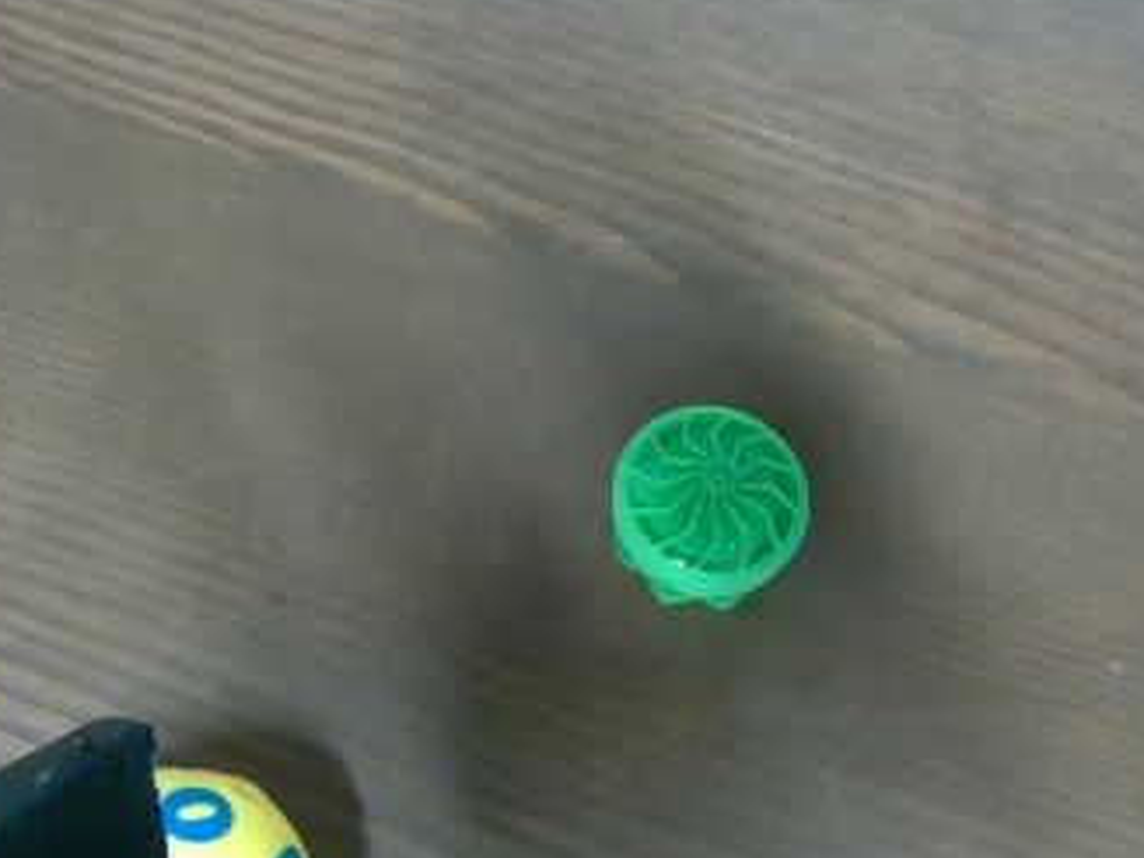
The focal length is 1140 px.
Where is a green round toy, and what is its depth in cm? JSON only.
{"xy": [708, 502], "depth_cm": 29.4}
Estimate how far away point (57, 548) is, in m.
0.292
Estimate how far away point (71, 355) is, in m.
0.316
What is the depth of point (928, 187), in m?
0.388
